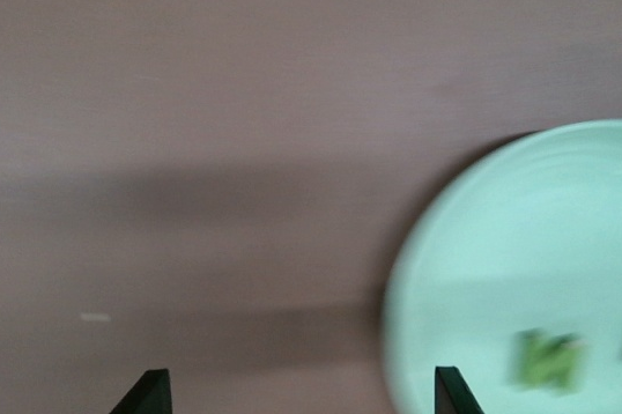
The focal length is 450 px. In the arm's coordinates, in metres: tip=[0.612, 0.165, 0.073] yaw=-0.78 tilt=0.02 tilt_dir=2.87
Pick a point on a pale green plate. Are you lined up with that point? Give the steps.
Pale green plate: at (567, 234)
Going straight down, the gripper lands at: (313, 306)
Offset right in the image ≈ 0.131 m
Offset up in the image ≈ 0.038 m
Image right, in the arm's axes = (cos(yaw), sin(yaw)) = (cos(-0.78), sin(-0.78)) = (0.711, -0.703)
Image up, in the arm's axes = (-sin(yaw), cos(yaw)) = (0.703, 0.711)
Move = offset right × image right + offset up × image up = 0.131 × (0.711, -0.703) + 0.038 × (0.703, 0.711) = (0.120, -0.065) m
Goal = tip + move = (0.612, 0.165) + (0.120, -0.065) = (0.732, 0.100) m
Distance to move = √(0.120² + (-0.065)²) = 0.136 m
Lined up (within 0.02 m)? 0.136 ≥ 0.02, so no
